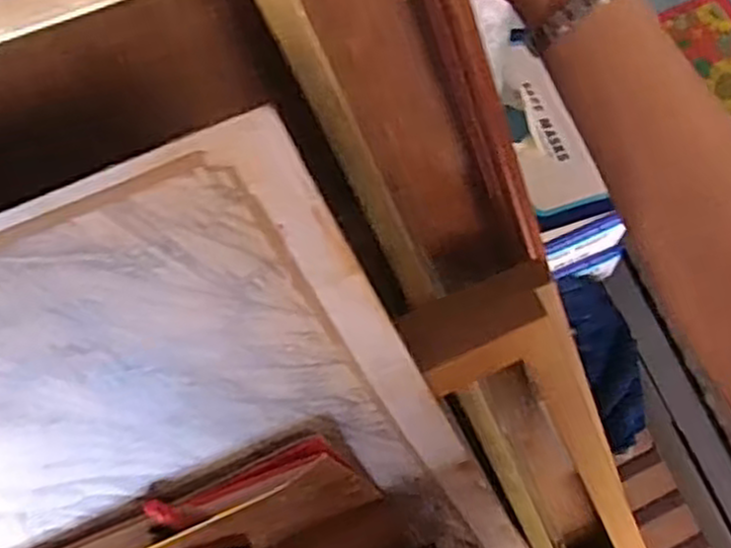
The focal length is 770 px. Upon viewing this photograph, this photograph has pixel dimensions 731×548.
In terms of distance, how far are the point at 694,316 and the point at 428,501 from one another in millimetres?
173

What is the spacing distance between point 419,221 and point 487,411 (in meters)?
0.118

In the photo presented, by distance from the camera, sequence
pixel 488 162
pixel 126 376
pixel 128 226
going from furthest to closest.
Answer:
pixel 488 162, pixel 126 376, pixel 128 226

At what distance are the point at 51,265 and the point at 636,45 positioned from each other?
0.756 ft

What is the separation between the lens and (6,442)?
330 millimetres

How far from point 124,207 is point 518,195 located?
6.87 inches

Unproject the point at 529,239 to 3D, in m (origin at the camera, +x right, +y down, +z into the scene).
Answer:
(0.084, -0.017, 0.385)

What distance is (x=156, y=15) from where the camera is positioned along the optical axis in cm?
31.9

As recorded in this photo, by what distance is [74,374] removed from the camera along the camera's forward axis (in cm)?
31.4

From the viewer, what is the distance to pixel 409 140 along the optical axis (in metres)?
0.367

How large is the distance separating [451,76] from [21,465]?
228 mm

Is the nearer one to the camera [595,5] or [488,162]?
[595,5]

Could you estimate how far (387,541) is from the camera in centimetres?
40.8

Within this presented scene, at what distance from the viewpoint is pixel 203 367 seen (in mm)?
318

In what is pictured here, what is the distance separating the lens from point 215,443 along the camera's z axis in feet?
1.134

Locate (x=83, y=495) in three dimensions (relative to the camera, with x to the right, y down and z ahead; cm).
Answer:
(-10.8, 9.0, 34.8)

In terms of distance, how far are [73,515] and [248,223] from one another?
15.4 centimetres

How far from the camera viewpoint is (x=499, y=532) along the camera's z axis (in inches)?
17.71

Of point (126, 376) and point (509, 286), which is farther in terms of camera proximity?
point (509, 286)

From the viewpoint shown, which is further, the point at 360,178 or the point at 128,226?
the point at 360,178

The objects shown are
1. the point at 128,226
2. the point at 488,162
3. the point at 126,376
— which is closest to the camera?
the point at 128,226

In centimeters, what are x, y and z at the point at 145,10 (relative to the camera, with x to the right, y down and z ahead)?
(-7.6, -9.7, 31.7)

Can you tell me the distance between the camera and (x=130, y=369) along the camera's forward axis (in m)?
0.315
